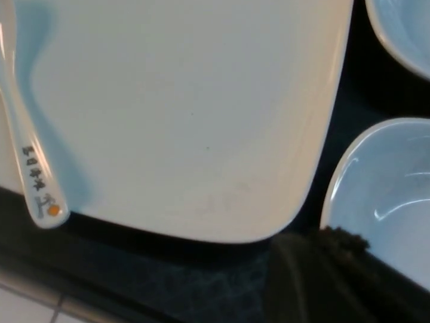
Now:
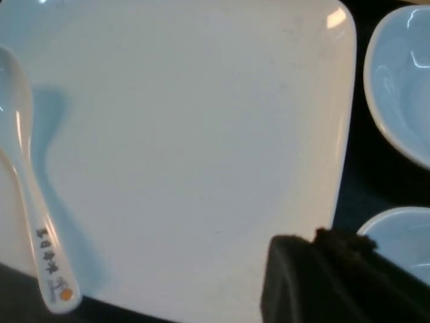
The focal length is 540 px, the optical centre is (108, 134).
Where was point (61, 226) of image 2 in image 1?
[48, 144]
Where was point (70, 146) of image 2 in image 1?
[56, 63]
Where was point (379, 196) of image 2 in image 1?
[375, 106]
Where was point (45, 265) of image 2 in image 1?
[31, 182]
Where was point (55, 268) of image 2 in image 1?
[42, 184]
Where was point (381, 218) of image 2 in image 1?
[376, 129]
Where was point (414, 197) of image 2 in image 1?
[411, 109]
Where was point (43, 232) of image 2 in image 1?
[29, 150]
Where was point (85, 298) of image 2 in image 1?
[72, 213]
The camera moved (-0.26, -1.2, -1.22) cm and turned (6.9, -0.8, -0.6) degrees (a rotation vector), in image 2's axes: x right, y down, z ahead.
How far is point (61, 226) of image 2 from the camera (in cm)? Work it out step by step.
Same point in image 1: (48, 144)
Lens distortion: small
With the camera's turn undone = (48, 144) rotated by (-6.9, 0.8, 0.6) degrees = (55, 209)
Disparity in y = 209 - 226 = -17 px
Pixels from centre = 209 - 134 = 75 px
Depth = (focal length * move down - pixels from centre * move ahead) / disparity = (540 * (-1.2) - 75 * (-1.22)) / (-17) = (-648 - (-91.5)) / (-17) = -556.5 / (-17) = 32.7 cm
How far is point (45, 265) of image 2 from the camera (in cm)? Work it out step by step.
Same point in image 1: (31, 182)
Lens distortion: small
With the camera's turn undone = (31, 182) rotated by (-6.9, 0.8, 0.6) degrees = (37, 248)
Disparity in y = 248 - 265 = -17 px
Pixels from centre = 248 - 134 = 114 px
Depth = (focal length * move down - pixels from centre * move ahead) / disparity = (540 * (-1.2) - 114 * (-1.22)) / (-17) = (-648 - (-139.08)) / (-17) = -508.92 / (-17) = 29.9 cm
